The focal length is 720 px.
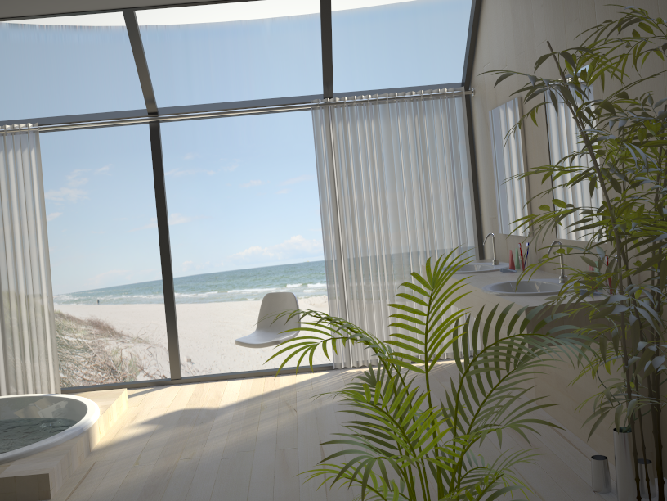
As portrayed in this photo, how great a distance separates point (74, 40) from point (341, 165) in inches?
448

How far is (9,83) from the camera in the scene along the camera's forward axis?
1413 centimetres

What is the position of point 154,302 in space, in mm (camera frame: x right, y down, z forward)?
(-3865, 1116, 15535)

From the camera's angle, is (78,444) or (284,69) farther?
(284,69)

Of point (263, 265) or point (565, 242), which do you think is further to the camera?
point (263, 265)

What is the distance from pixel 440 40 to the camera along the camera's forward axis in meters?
15.3

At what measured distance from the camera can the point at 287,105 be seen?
558cm

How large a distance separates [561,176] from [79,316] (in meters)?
12.9

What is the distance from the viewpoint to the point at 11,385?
18.0 ft

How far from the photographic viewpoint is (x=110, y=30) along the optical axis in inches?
592

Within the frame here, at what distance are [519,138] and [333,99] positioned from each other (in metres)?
1.57

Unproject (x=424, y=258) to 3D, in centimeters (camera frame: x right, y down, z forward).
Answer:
(70, 6, 560)

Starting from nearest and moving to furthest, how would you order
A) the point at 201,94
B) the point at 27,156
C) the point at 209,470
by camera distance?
the point at 209,470
the point at 27,156
the point at 201,94

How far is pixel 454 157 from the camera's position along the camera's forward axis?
221 inches

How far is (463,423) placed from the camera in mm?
4149

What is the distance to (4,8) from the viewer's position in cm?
459

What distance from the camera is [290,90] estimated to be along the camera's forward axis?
15.7 meters

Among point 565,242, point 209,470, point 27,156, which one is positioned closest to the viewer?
point 209,470

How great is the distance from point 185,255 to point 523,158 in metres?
12.0

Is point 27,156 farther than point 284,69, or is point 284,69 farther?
point 284,69

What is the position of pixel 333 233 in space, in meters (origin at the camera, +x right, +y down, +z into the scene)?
(0.00, -0.13, 5.60)

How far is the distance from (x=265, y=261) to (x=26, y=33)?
685cm

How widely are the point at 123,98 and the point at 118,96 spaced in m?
0.11
